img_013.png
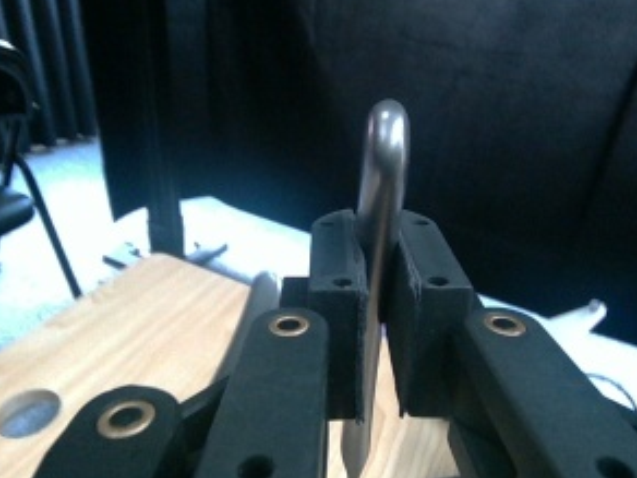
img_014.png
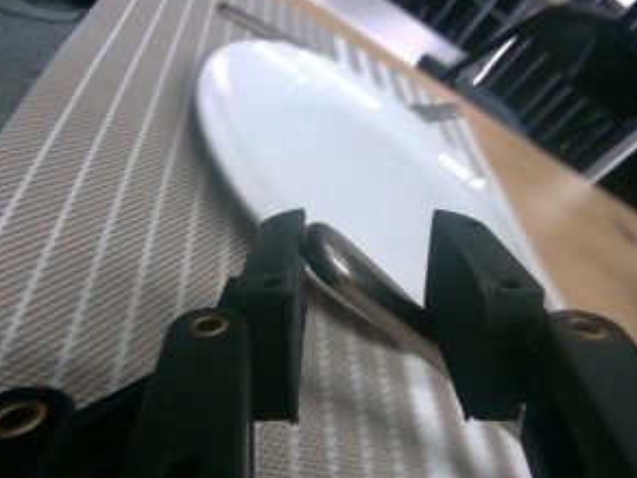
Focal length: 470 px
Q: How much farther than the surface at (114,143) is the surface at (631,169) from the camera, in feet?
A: around 4.0 feet
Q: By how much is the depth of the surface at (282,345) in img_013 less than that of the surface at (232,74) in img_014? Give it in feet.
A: 0.5 feet
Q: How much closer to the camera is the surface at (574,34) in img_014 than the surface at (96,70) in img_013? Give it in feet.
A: 0.9 feet
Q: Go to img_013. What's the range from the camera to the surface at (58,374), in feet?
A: around 1.4 feet
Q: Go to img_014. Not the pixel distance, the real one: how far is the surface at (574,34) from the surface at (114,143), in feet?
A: around 3.5 feet
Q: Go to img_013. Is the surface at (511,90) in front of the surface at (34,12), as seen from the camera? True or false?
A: true
